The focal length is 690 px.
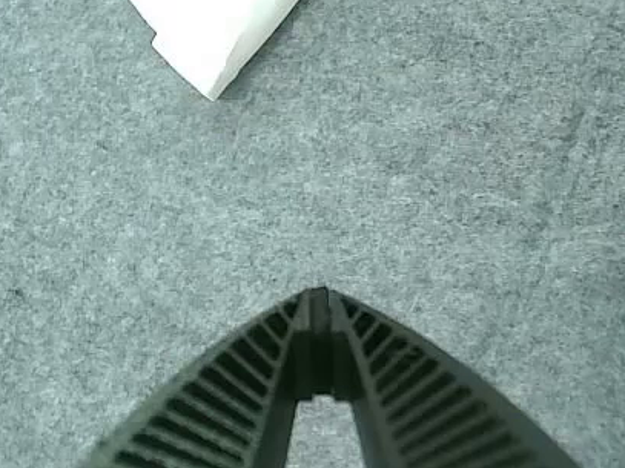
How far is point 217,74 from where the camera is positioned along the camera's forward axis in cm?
31.2

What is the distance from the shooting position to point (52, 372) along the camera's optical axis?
32.9 cm

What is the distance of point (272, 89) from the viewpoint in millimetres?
322

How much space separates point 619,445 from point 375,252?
0.112 m

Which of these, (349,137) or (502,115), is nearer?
(502,115)

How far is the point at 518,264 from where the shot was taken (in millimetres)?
255

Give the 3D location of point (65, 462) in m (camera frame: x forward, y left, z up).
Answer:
(0.315, 0.105, -0.097)

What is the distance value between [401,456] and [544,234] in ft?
0.600

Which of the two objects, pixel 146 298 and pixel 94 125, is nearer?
pixel 146 298

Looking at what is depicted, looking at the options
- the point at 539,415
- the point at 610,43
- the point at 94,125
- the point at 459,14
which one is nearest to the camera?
the point at 539,415

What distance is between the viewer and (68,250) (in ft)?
1.131

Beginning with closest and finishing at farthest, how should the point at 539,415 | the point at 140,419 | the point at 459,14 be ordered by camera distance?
the point at 140,419, the point at 539,415, the point at 459,14

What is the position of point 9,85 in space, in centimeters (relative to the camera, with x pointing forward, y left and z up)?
(39.3, 16.6, 8.2)

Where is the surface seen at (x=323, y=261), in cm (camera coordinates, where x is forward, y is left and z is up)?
(28.8, -0.5, -1.1)

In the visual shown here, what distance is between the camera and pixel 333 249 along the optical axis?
0.288 m

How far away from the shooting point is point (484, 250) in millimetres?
261

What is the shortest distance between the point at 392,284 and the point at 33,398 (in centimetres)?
17.4

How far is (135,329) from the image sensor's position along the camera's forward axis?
31.7cm

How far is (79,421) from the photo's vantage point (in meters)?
0.316

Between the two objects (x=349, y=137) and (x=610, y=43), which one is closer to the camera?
(x=610, y=43)

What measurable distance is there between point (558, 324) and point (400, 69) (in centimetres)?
12.7

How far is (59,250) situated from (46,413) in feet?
0.246

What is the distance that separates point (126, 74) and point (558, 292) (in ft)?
0.786
